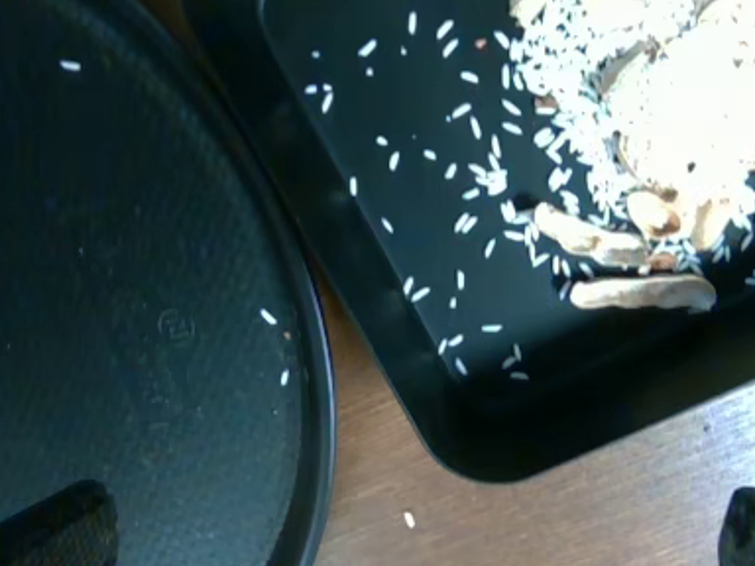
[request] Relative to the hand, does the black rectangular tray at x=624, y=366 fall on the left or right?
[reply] right
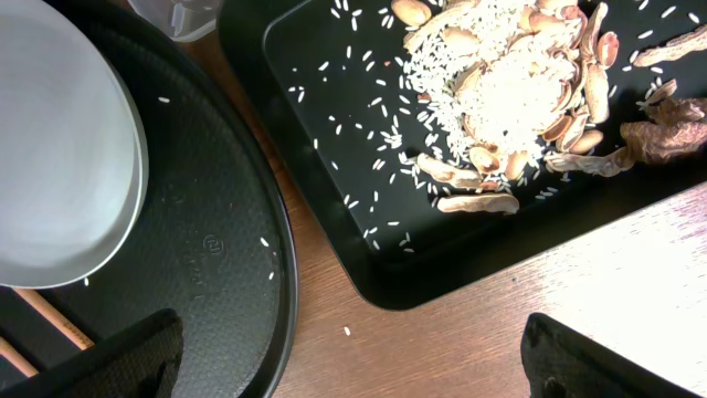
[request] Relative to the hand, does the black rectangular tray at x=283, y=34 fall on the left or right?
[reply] left
